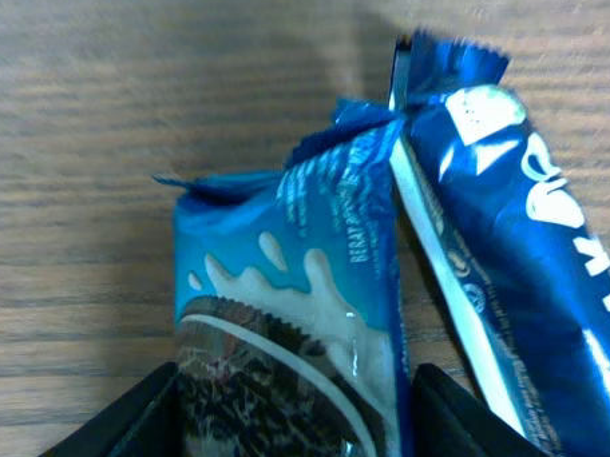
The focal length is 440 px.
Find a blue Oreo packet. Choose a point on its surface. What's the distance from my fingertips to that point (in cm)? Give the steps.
Where the fingertips would meet: at (292, 386), depth ≈ 9.5 cm
Blue Oreo packet: at (294, 361), depth ≈ 6.9 cm
Forward = object depth − fingertip depth = 6.9 − 9.5 = -2.6 cm
Right of the fingertips ≈ 0.1 cm
Down from the fingertips ≈ -1.3 cm
Straight-line distance = √(forward² + right² + down²) = √((-2.6)² + 0.1² + (-1.3)²) = 2.9 cm
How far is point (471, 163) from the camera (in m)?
0.09
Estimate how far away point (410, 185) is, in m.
0.10
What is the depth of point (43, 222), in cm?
11.2
